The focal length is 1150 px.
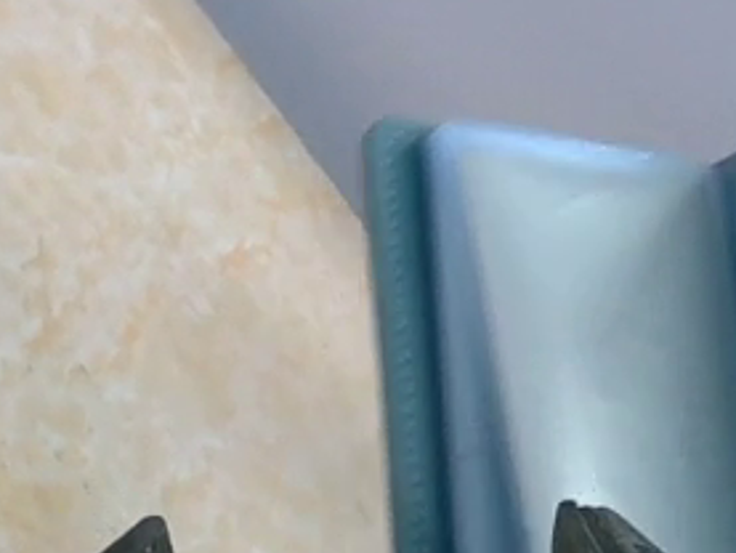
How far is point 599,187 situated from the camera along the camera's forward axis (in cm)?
21.1

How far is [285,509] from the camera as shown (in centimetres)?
58.8

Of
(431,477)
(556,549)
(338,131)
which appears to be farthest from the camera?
(338,131)

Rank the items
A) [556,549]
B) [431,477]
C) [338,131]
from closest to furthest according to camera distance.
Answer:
[556,549] < [431,477] < [338,131]

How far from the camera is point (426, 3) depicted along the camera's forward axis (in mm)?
815

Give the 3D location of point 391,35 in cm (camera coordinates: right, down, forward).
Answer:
(1.7, -16.8, 83.3)

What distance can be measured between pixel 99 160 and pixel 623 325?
478 millimetres

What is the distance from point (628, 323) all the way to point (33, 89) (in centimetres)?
48.8

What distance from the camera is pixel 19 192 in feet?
1.88

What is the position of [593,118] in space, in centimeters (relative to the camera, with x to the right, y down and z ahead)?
(15.4, -10.6, 79.6)

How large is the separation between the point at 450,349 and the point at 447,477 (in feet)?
0.07

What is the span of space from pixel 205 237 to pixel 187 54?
0.521 ft

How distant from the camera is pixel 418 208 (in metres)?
0.20

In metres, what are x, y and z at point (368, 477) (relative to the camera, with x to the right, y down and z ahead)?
(0.000, 0.116, 0.654)

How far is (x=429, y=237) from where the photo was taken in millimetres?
201

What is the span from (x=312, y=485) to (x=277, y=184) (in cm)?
22.5

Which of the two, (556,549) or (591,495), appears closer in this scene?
(556,549)

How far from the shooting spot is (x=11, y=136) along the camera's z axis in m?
0.59

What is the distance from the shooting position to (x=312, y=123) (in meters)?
0.87

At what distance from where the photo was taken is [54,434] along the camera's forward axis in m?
0.50

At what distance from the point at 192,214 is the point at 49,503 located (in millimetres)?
234

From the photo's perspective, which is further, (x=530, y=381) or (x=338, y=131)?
(x=338, y=131)

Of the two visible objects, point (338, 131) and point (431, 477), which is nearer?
point (431, 477)
